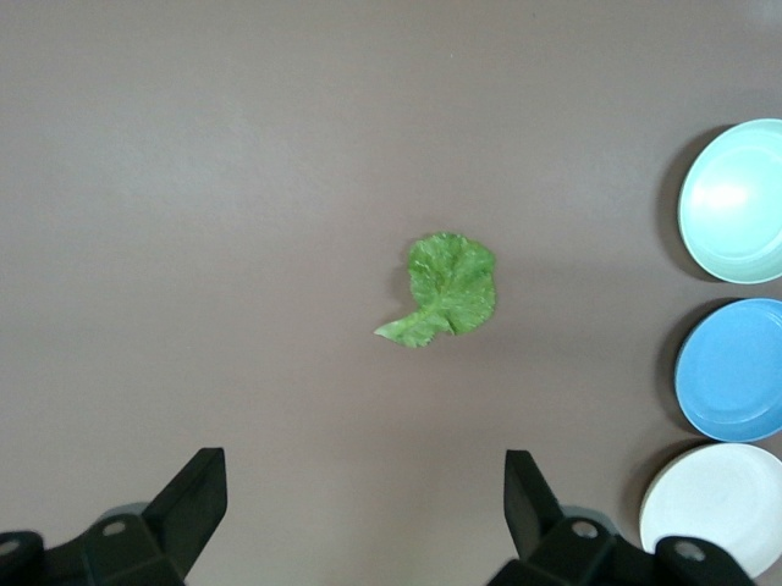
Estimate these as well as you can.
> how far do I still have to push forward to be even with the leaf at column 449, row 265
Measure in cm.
That'd be 42.6 centimeters.
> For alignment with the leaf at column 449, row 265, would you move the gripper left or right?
Should be right.
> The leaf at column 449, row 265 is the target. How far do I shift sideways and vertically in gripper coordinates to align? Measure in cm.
It's 7.6 centimeters right and 6.5 centimeters up in the gripper's frame.
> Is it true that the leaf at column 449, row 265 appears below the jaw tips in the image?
No.
